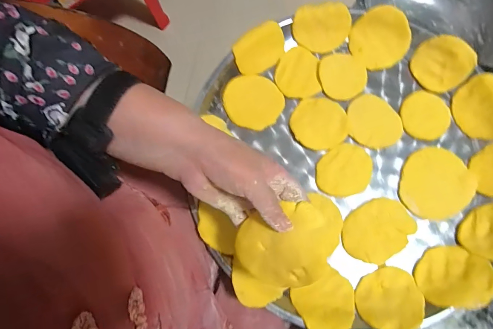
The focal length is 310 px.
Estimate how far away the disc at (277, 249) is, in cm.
29.4
